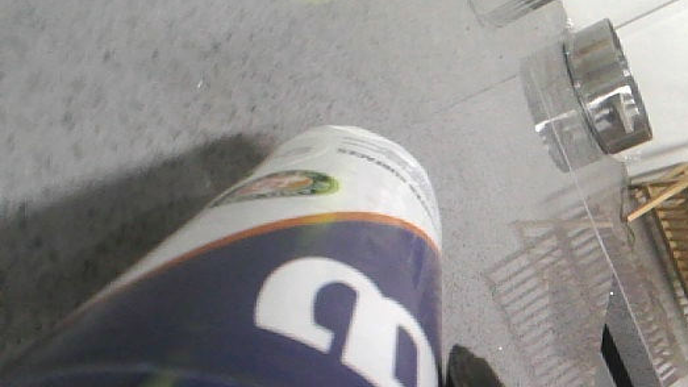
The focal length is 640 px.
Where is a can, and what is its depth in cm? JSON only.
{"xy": [253, 373], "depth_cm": 8.1}
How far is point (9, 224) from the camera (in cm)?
17.4
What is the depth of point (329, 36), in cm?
37.1
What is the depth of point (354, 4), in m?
0.413
